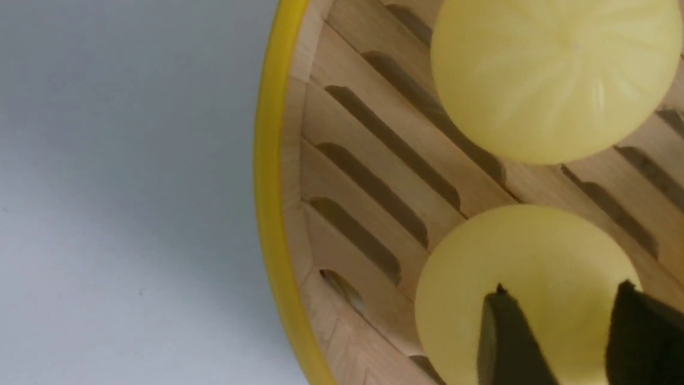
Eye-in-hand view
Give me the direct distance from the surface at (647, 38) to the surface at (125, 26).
15.7 centimeters

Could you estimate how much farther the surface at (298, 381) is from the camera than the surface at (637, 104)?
8.3 centimeters

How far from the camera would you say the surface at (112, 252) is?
19.7 centimeters

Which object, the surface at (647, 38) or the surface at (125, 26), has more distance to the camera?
The surface at (125, 26)

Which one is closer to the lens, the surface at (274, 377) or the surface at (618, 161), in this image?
The surface at (618, 161)

